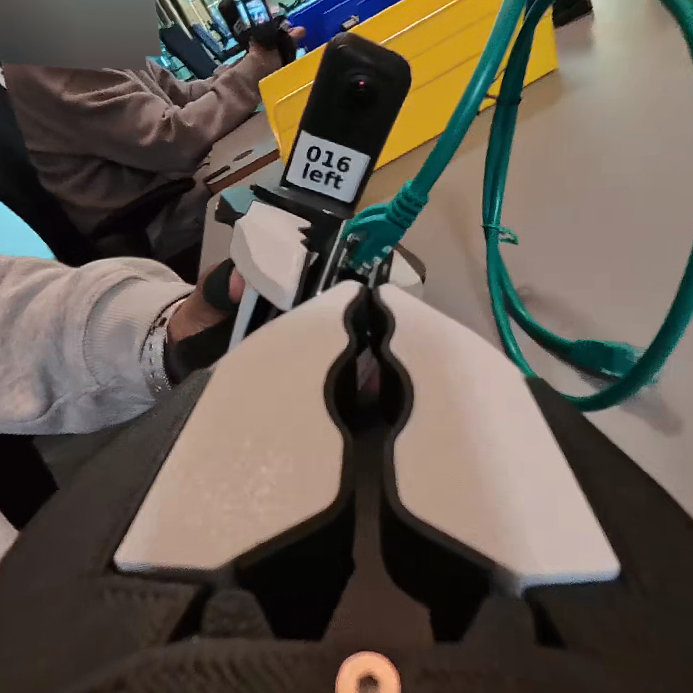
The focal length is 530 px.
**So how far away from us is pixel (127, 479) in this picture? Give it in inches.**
3.1 in

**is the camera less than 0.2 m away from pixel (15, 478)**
No

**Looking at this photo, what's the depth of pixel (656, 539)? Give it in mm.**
69 mm

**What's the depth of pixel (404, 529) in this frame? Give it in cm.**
7.2 cm

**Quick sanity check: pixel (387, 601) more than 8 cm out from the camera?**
Yes

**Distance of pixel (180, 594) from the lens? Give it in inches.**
2.5 in

